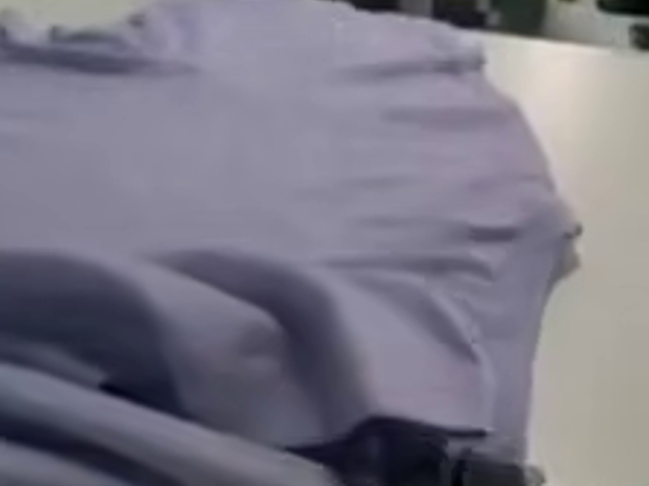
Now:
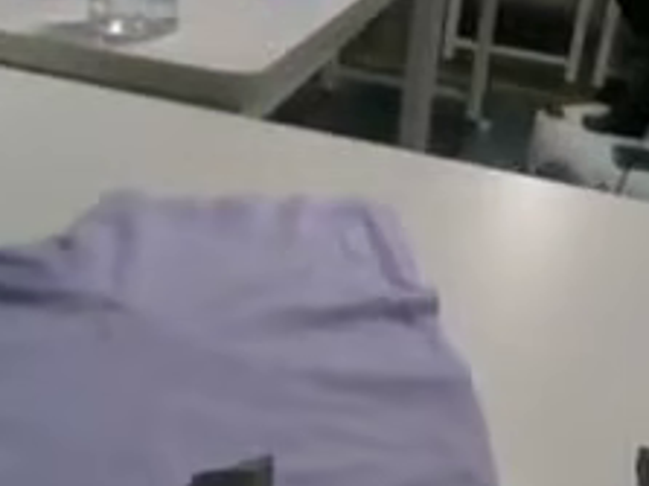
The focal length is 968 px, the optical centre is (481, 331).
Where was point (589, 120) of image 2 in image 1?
[603, 1]
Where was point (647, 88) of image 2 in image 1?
out of view
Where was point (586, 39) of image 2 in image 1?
out of view
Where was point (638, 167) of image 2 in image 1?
out of view
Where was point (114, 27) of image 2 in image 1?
out of view
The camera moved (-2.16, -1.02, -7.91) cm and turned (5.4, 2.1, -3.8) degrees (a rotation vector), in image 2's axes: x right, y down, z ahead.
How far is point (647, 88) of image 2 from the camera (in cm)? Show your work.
In image 1: out of view, so can't triangulate
Estimated depth ≈ 235.9 cm
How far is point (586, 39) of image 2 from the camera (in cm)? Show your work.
In image 1: out of view, so can't triangulate
Estimated depth ≈ 375.6 cm
